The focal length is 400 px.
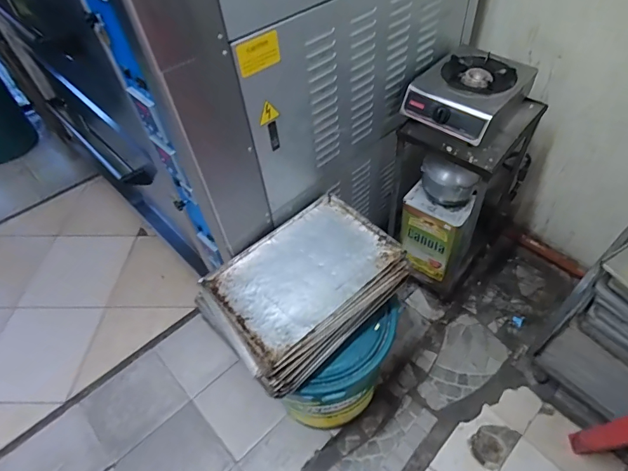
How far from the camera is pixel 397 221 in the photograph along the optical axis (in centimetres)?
154.5

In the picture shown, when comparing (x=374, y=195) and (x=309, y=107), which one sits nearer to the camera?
(x=309, y=107)

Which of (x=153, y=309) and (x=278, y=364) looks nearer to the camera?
(x=278, y=364)

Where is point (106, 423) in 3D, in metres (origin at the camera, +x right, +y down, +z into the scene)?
(-0.738, 0.674, 1.519)

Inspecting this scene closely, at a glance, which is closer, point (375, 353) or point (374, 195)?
point (375, 353)

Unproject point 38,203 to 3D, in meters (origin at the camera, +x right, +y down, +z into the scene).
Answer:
(-1.434, -0.168, 2.258)

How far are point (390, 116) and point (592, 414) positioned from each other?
119.9 cm

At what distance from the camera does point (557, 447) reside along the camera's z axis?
49.97 inches

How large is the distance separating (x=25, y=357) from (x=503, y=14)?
2262 millimetres

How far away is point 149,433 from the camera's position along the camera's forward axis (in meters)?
1.483

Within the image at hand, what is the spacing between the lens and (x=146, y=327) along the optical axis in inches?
67.56

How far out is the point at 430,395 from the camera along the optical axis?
1.433 meters

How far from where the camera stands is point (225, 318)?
3.303ft

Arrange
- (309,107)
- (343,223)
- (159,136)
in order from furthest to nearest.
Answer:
(343,223), (309,107), (159,136)

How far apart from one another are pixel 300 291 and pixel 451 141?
0.613 metres

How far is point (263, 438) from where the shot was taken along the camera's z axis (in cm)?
143.9

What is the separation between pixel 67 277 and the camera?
1.898 m

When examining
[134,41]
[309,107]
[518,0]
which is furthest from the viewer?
[518,0]

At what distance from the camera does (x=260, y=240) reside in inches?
45.37

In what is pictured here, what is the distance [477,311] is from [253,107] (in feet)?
4.071

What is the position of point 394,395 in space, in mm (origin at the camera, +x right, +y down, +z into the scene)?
(297, 591, 1452)

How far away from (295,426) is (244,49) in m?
1.234

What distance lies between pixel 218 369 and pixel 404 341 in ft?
2.420
